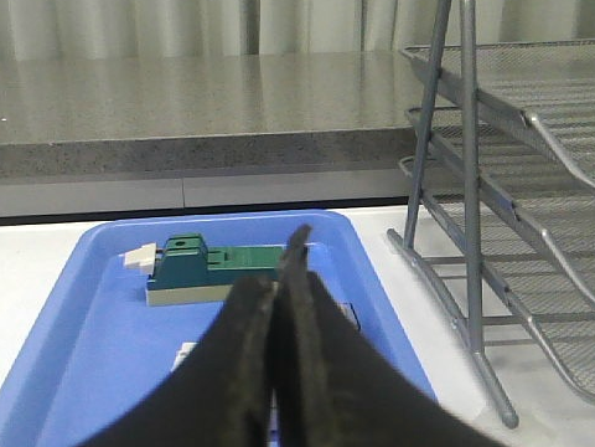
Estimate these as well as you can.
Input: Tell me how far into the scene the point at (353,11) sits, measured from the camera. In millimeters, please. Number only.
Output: 1194
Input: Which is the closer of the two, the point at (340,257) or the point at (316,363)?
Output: point at (316,363)
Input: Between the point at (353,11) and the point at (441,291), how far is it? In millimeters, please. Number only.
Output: 839
